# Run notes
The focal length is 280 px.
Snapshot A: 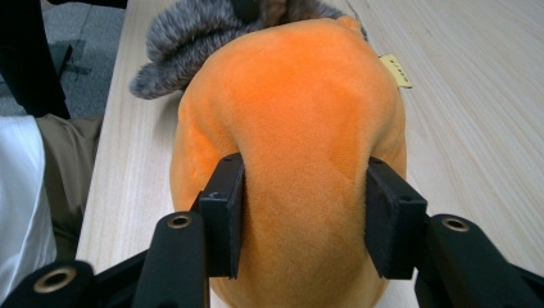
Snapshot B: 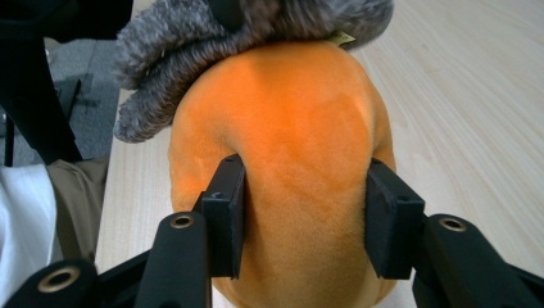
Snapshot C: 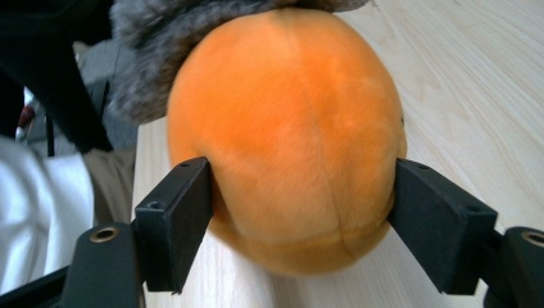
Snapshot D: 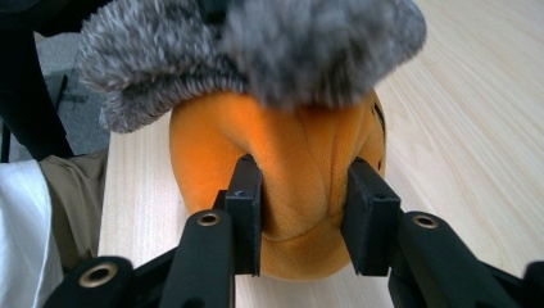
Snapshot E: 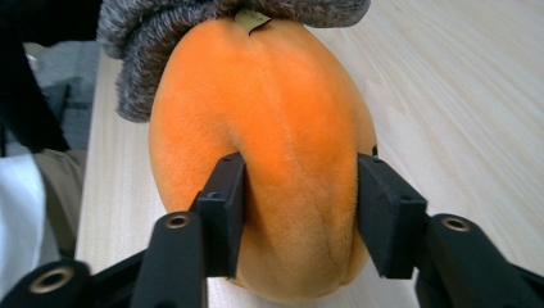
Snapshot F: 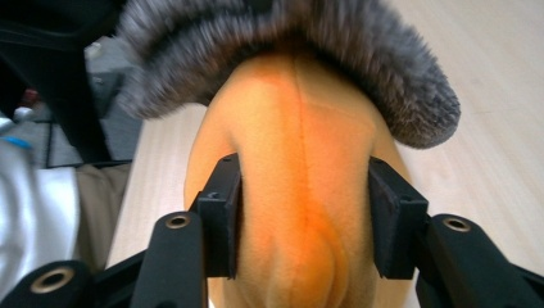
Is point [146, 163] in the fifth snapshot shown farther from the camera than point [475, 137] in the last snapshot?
No.
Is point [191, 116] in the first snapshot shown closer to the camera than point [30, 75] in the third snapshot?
Yes.
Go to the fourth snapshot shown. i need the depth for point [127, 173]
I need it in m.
0.211 meters.
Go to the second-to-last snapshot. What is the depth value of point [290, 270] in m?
0.087 meters.
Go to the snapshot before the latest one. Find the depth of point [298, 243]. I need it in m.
0.086 meters.
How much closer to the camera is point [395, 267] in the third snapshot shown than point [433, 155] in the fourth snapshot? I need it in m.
0.071 meters.
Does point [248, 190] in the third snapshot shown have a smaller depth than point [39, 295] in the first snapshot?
No.
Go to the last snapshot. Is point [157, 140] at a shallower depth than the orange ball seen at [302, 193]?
No.
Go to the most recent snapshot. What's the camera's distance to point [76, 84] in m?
0.371 meters.
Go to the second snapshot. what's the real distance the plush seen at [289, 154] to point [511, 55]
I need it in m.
0.378 meters.
